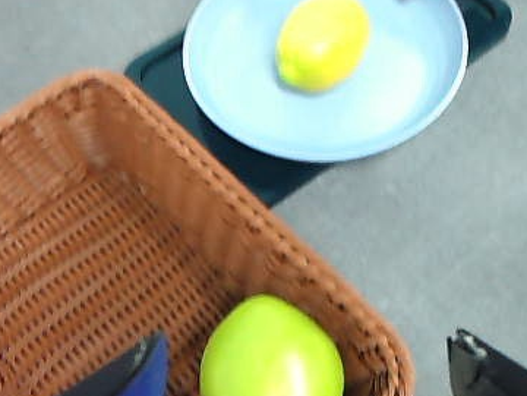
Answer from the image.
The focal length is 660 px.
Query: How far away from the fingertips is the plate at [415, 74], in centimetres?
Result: About 38.1 cm.
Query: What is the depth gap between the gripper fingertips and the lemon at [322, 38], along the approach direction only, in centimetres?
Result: About 33.7 cm.
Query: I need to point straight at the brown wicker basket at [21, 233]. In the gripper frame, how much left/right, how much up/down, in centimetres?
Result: Left by 18.6 cm / down by 8.8 cm.
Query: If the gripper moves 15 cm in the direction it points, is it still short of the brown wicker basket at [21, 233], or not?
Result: Yes.
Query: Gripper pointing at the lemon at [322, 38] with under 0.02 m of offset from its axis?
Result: No.
